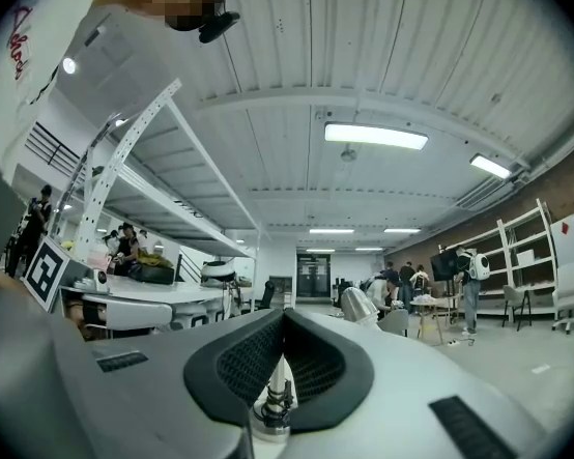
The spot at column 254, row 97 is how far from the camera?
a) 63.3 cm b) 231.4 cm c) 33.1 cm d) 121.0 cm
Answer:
d
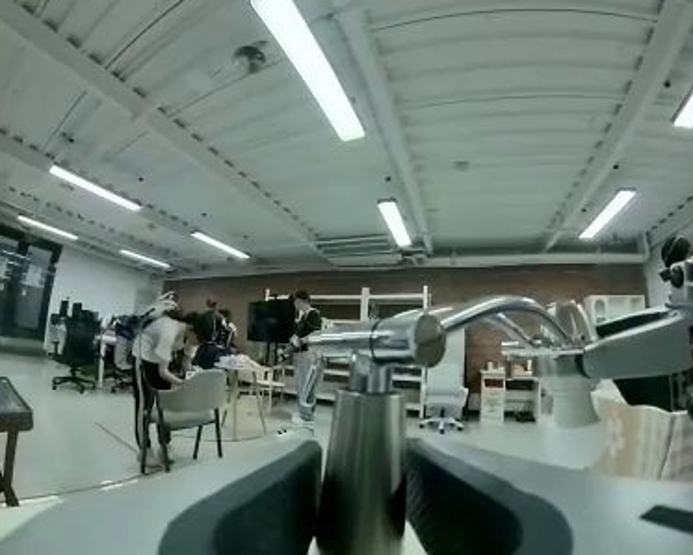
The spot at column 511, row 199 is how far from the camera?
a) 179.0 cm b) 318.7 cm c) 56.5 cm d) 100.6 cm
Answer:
b
